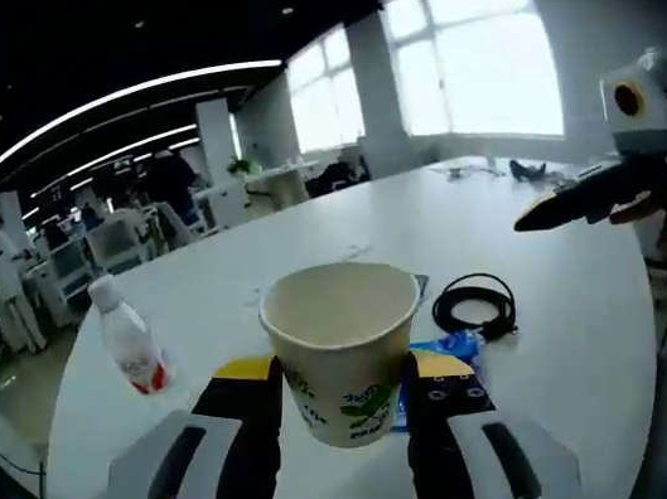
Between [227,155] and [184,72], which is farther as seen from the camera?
[227,155]

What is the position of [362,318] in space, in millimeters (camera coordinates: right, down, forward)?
(14, 34, 129)

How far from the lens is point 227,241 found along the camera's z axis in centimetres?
82.9

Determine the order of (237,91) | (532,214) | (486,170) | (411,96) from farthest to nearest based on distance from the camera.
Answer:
(237,91), (411,96), (486,170), (532,214)

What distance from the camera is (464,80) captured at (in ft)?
6.217

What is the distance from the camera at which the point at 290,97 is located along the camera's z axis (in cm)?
412.5

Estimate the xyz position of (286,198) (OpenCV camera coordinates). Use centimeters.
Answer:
(-67.1, -73.2, 376.4)

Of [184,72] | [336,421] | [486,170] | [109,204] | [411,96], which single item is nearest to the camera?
[336,421]

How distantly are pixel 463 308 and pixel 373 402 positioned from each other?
0.283m

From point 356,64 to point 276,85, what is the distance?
2.244 metres

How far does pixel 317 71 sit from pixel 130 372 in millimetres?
4249

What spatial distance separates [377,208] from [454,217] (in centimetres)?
26.9

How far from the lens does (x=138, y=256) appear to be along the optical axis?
75.66 inches

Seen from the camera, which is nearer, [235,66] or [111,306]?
[111,306]

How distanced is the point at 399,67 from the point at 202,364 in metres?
3.114

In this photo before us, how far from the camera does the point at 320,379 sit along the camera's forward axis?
0.276ft

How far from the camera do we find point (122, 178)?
2.311 m

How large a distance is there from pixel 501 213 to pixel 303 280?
66.8 centimetres

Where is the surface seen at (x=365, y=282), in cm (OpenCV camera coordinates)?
(1.6, 1.7, 13.5)

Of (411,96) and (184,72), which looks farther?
(184,72)

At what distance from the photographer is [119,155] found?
4139mm

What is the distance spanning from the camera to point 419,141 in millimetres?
2597

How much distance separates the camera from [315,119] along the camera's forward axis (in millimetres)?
3820
